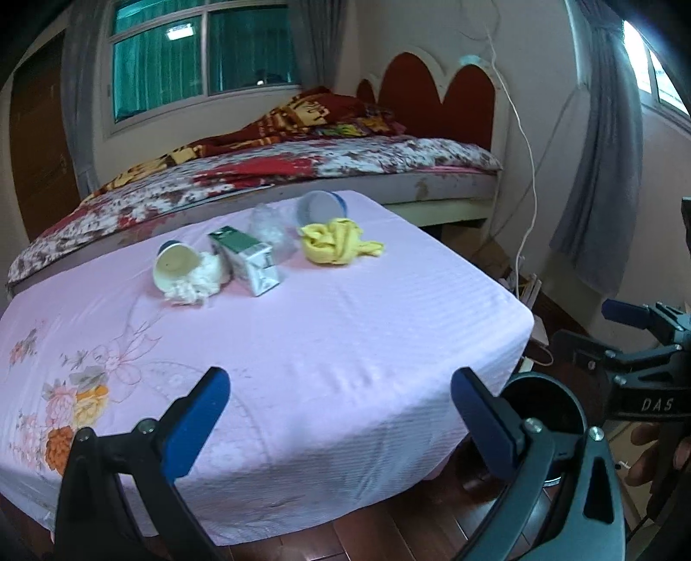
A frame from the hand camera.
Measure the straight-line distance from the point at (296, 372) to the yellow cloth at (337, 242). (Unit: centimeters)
18.0 centimeters
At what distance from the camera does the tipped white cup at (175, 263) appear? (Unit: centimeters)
31.7 centimeters
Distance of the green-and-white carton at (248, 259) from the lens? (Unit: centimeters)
28.3 centimeters
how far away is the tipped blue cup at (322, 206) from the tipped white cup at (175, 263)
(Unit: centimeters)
23.8 centimeters
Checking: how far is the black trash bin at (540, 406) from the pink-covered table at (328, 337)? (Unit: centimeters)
51.2 centimeters
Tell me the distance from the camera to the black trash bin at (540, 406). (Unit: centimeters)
40.6 centimeters
